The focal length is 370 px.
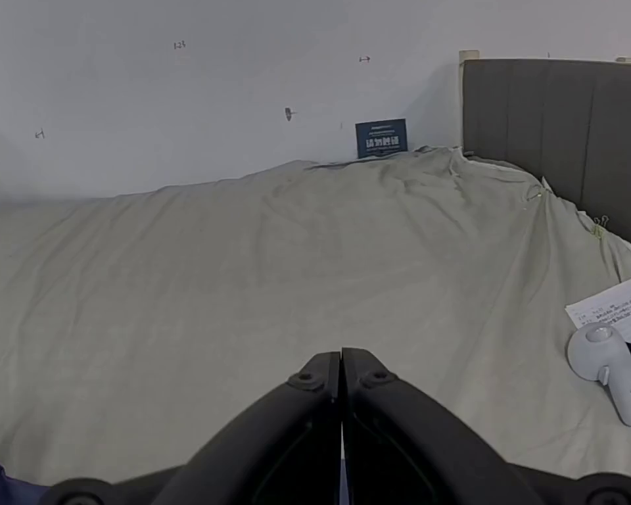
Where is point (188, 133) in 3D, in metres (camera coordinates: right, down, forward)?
(-0.441, -0.393, 1.192)

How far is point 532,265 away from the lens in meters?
0.496

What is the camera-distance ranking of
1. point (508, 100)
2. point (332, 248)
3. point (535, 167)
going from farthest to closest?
point (508, 100)
point (535, 167)
point (332, 248)

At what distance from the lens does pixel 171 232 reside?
814 millimetres

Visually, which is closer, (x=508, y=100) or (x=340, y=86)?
(x=508, y=100)

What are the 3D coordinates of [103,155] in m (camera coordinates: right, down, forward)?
(-0.787, -0.325, 1.206)

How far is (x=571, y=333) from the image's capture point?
0.378m

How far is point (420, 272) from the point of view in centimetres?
55.0

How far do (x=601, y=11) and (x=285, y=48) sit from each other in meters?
1.323

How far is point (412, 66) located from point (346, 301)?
3.140 ft

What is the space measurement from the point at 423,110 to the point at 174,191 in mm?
880

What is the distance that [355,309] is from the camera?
19.87 inches

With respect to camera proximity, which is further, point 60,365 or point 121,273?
point 121,273

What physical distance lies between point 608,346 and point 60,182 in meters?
1.646

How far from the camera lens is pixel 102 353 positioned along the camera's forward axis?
1.542 feet

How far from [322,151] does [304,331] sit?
2.909ft

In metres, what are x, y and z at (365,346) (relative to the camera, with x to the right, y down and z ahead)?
(0.058, 0.115, 0.442)

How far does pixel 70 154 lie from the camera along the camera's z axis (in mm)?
1197

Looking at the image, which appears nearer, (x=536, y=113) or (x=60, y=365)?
(x=60, y=365)

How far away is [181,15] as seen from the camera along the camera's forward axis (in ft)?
3.309

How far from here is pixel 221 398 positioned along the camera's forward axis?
0.399m

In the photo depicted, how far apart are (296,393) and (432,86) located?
128.8 cm

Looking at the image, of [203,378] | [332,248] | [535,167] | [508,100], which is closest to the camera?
[203,378]
